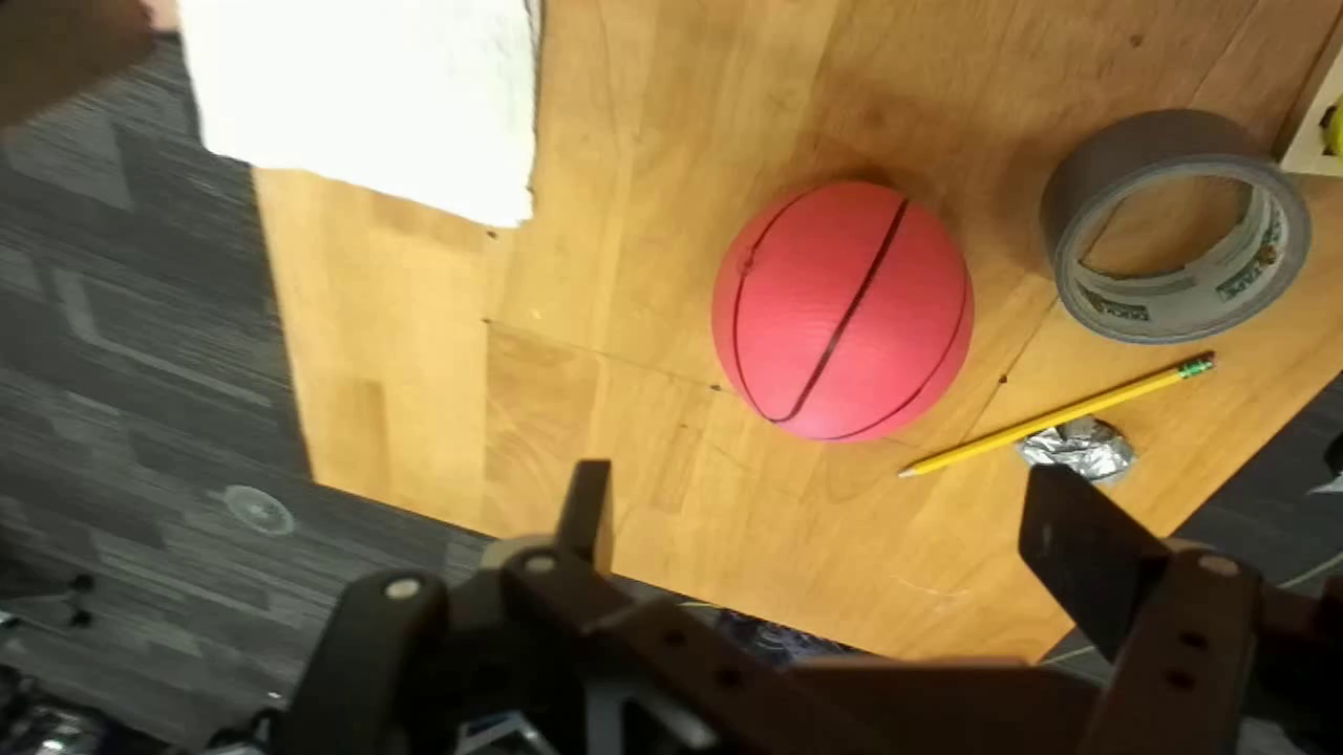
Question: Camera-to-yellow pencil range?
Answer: 434 mm.

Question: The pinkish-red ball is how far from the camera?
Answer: 317 mm.

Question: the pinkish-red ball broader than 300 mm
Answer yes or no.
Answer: No.

